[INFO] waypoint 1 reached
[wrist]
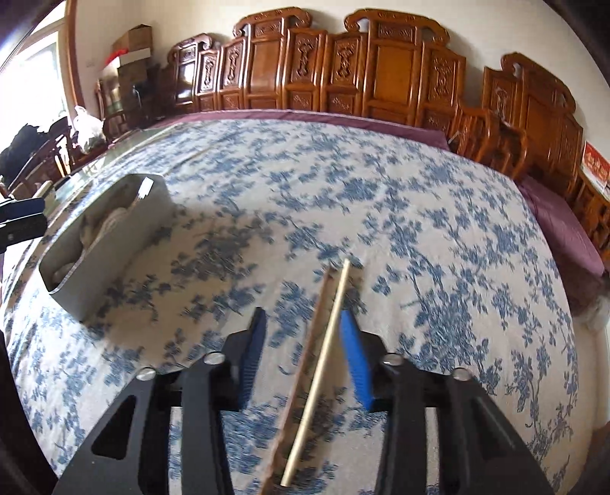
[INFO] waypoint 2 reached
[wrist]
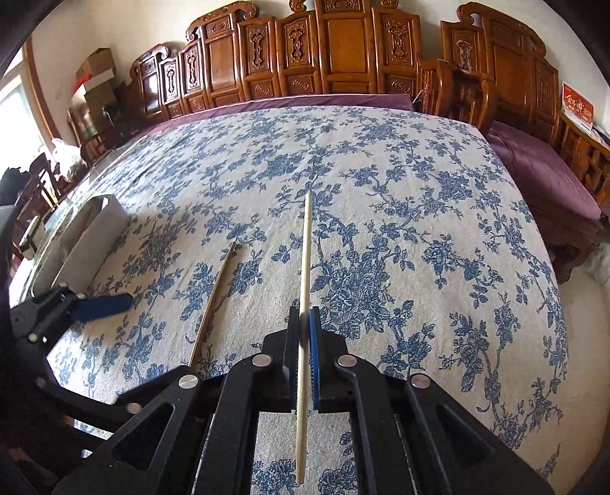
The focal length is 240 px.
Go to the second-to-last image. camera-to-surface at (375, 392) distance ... 65 millimetres
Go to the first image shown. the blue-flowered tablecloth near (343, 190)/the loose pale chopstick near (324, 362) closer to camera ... the loose pale chopstick
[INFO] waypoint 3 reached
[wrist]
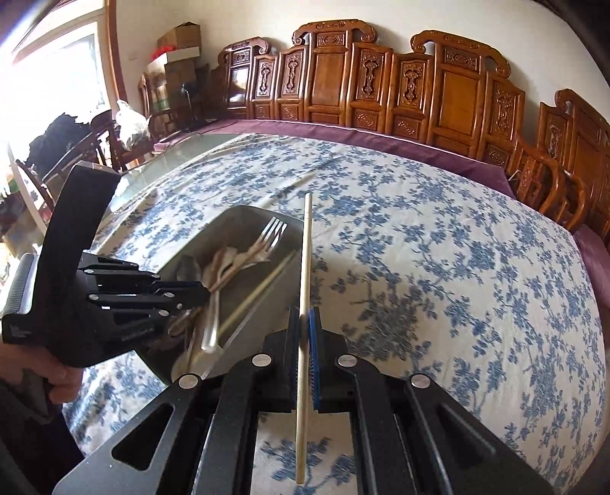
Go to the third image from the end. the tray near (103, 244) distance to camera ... 179 millimetres
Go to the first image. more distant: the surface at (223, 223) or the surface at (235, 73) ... the surface at (235, 73)
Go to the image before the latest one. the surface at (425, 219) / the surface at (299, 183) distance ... 150 millimetres
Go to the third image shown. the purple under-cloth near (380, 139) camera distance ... 938 millimetres
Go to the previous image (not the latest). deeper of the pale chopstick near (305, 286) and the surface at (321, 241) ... the surface at (321, 241)
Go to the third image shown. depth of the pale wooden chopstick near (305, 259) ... 153 millimetres
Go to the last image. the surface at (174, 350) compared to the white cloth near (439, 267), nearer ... the surface at (174, 350)
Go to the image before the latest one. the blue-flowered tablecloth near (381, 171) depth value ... 269 millimetres
